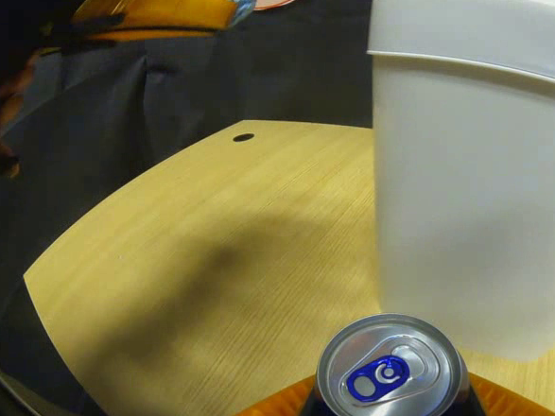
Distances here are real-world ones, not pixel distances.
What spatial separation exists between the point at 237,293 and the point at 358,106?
1.553 ft

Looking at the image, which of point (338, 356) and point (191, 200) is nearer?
point (338, 356)

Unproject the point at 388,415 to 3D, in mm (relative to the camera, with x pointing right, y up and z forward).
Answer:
(35, -90, 85)

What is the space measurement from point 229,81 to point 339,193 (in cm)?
38.3

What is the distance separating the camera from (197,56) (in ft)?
1.790

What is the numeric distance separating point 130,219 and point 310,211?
296 mm

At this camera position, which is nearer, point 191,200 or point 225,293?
point 225,293

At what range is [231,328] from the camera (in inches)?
10.02

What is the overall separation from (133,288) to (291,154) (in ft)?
1.107

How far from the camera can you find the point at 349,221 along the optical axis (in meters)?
0.335

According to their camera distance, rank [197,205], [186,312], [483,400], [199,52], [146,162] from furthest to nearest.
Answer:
[146,162] → [199,52] → [197,205] → [186,312] → [483,400]

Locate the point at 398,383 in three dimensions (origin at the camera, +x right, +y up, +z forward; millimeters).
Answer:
(42, -77, 92)

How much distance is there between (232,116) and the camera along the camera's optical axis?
612 mm

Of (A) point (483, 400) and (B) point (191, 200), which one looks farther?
(B) point (191, 200)

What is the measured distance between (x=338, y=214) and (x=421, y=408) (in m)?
0.282

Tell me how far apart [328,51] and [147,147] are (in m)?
0.450

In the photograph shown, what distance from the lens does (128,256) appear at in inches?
14.83

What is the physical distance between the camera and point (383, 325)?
0.370 feet

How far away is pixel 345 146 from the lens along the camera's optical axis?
1.666 ft

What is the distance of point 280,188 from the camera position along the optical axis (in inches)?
16.81

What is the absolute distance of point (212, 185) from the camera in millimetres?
477

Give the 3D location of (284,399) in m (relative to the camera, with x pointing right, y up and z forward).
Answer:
(-0.005, -0.094, 0.111)

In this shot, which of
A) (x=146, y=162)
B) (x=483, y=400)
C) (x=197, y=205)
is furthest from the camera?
(x=146, y=162)
